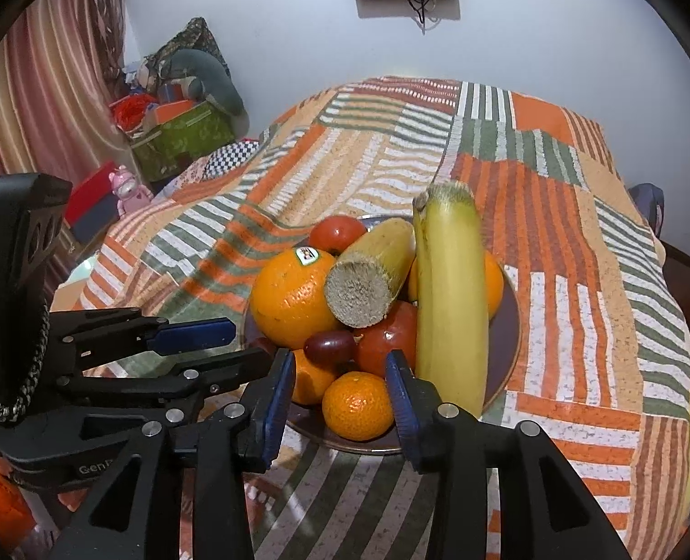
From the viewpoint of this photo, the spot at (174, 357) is 19 cm away.
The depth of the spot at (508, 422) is 12 cm.
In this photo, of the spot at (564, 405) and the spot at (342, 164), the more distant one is the spot at (342, 164).
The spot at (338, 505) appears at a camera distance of 11 cm.
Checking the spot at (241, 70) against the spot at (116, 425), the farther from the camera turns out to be the spot at (241, 70).
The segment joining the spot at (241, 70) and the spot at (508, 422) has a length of 167 cm.
